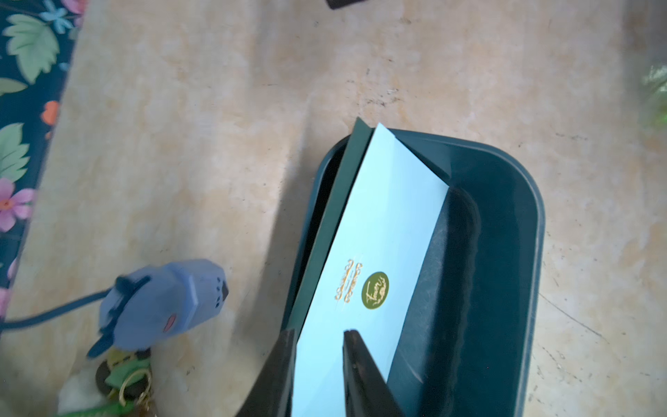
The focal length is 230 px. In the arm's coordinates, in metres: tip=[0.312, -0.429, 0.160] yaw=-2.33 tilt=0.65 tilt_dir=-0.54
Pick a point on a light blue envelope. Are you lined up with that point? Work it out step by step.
Light blue envelope: pixel (397, 194)
Going straight down, the gripper lands at: (339, 303)
Gap right in the image ≈ 0.046 m
Gap up in the image ≈ 0.075 m
Image right, in the arm's axes = (cos(yaw), sin(yaw)) = (cos(-2.33), sin(-2.33)) = (-0.688, -0.725)
Image up, in the arm's axes = (-sin(yaw), cos(yaw)) = (0.725, -0.688)
Move = gap right × image right + gap up × image up = 0.046 × (-0.688, -0.725) + 0.075 × (0.725, -0.688) = (0.023, -0.085) m
Target = tip + move = (0.312, -0.429) + (0.023, -0.085) = (0.335, -0.514) m
Distance to move = √(0.023² + (-0.085)²) = 0.088 m
Lined up (within 0.02 m)? 0.088 ≥ 0.02, so no
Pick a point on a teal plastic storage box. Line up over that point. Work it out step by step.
Teal plastic storage box: pixel (462, 359)
Going straight down, the gripper lands at: (339, 303)
Gap right in the image ≈ 0.102 m
Gap up in the image ≈ -0.056 m
Image right, in the arm's axes = (cos(yaw), sin(yaw)) = (cos(-2.33), sin(-2.33)) = (-0.688, -0.725)
Image up, in the arm's axes = (-sin(yaw), cos(yaw)) = (0.725, -0.688)
Move = gap right × image right + gap up × image up = 0.102 × (-0.688, -0.725) + (-0.056) × (0.725, -0.688) = (-0.111, -0.035) m
Target = tip + move = (0.312, -0.429) + (-0.111, -0.035) = (0.201, -0.464) m
Distance to move = √((-0.111)² + (-0.035)²) = 0.116 m
Lined up to begin with (within 0.02 m)? 0.116 ≥ 0.02, so no
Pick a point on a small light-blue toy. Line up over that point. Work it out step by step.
Small light-blue toy: pixel (161, 300)
Going straight down, the gripper lands at: (339, 303)
Gap right in the image ≈ -0.137 m
Gap up in the image ≈ -0.001 m
Image right, in the arm's axes = (cos(yaw), sin(yaw)) = (cos(-2.33), sin(-2.33)) = (-0.688, -0.725)
Image up, in the arm's axes = (-sin(yaw), cos(yaw)) = (0.725, -0.688)
Move = gap right × image right + gap up × image up = -0.137 × (-0.688, -0.725) + (-0.001) × (0.725, -0.688) = (0.094, 0.100) m
Target = tip + move = (0.312, -0.429) + (0.094, 0.100) = (0.406, -0.329) m
Distance to move = √(0.094² + 0.100²) = 0.137 m
Lined up to begin with (within 0.02 m)? 0.137 ≥ 0.02, so no
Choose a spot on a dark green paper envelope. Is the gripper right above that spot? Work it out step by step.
Dark green paper envelope: pixel (362, 132)
Going straight down, the gripper lands at: (339, 303)
Gap right in the image ≈ 0.019 m
Gap up in the image ≈ 0.111 m
Image right, in the arm's axes = (cos(yaw), sin(yaw)) = (cos(-2.33), sin(-2.33)) = (-0.688, -0.725)
Image up, in the arm's axes = (-sin(yaw), cos(yaw)) = (0.725, -0.688)
Move = gap right × image right + gap up × image up = 0.019 × (-0.688, -0.725) + 0.111 × (0.725, -0.688) = (0.067, -0.090) m
Target = tip + move = (0.312, -0.429) + (0.067, -0.090) = (0.379, -0.519) m
Distance to move = √(0.067² + (-0.090)²) = 0.112 m
Lined up (within 0.02 m)? 0.112 ≥ 0.02, so no
